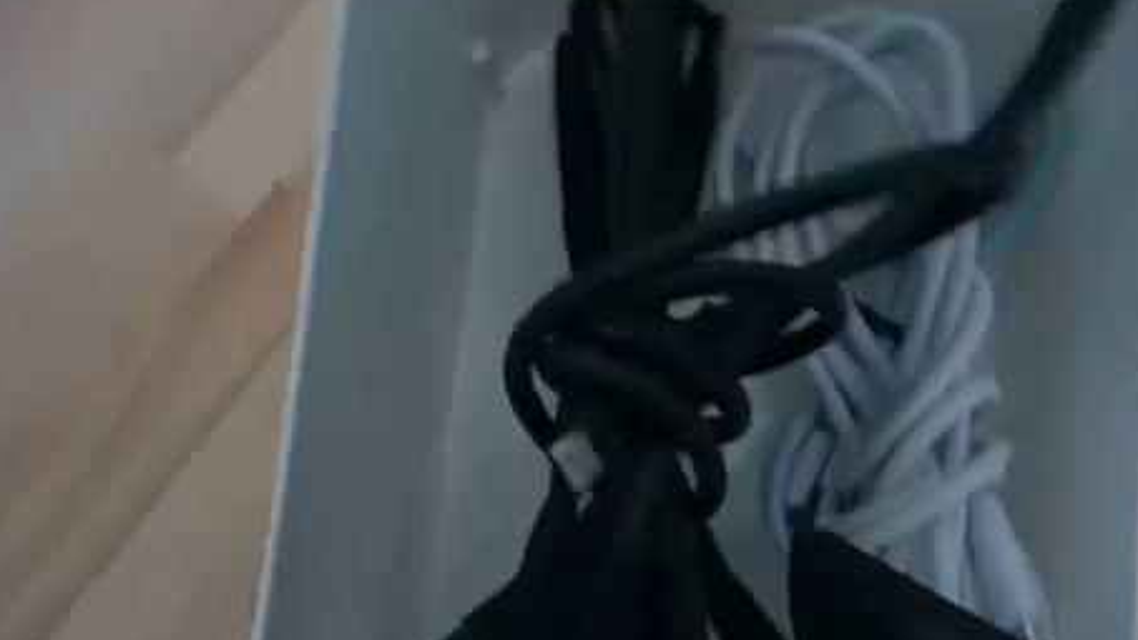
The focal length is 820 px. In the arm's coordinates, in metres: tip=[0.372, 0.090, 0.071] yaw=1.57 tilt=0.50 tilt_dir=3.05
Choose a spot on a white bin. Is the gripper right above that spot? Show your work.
White bin: at (413, 468)
Going straight down, the gripper lands at: (668, 563)
Error right in the picture ≈ -0.056 m
Error up in the picture ≈ 0.020 m
Picture right, in the arm's axes = (cos(yaw), sin(yaw)) = (cos(1.57), sin(1.57)) = (0.001, 1.000)
Picture up, in the arm's axes = (-sin(yaw), cos(yaw)) = (-1.000, 0.001)
Move = error right × picture right + error up × picture up = -0.056 × (0.001, 1.000) + 0.020 × (-1.000, 0.001) = (-0.020, -0.056) m
Goal = tip + move = (0.372, 0.090) + (-0.020, -0.056) = (0.352, 0.034) m
Distance to move = √((-0.020)² + (-0.056)²) = 0.059 m
Lined up (within 0.02 m)? 0.059 ≥ 0.02, so no
